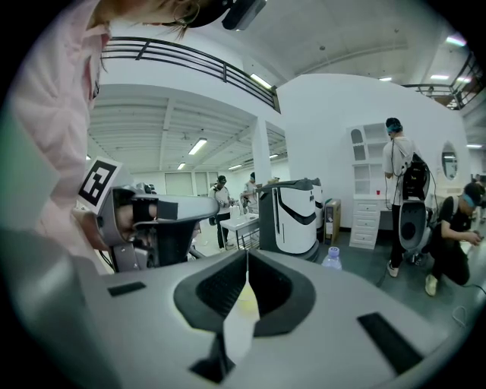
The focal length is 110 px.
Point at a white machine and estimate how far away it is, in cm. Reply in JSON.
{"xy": [287, 203], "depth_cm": 119.2}
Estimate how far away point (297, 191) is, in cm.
114.7
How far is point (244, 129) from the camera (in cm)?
277.7
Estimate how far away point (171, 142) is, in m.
2.73
